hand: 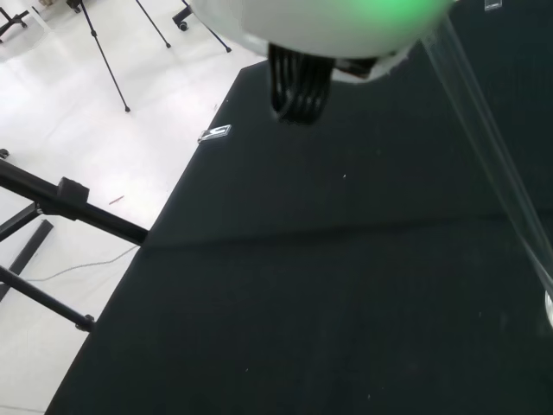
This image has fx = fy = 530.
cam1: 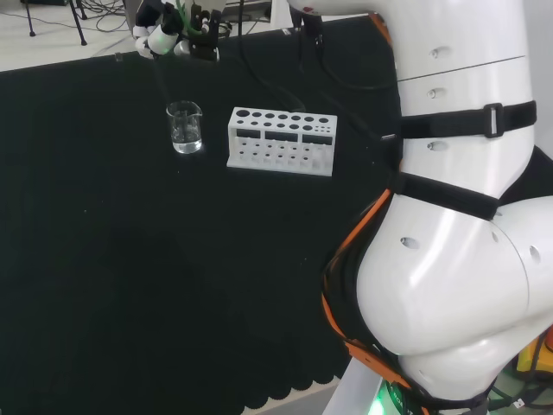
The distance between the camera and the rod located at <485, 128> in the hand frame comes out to 45.0 centimetres.
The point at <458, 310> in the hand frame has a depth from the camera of 34.4 centimetres.
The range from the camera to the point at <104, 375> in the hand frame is 45.6 centimetres.
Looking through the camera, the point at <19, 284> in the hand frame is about 95.5 centimetres away.
